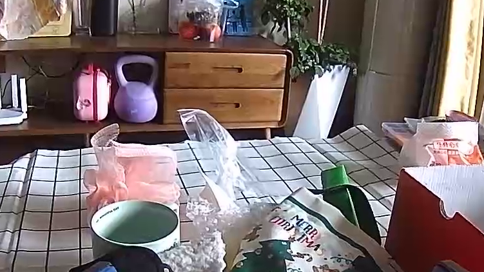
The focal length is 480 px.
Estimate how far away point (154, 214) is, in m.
0.468
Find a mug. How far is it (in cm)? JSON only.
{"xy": [142, 223], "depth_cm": 47.0}
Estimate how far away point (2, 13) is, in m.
1.641
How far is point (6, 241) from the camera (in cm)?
48.6
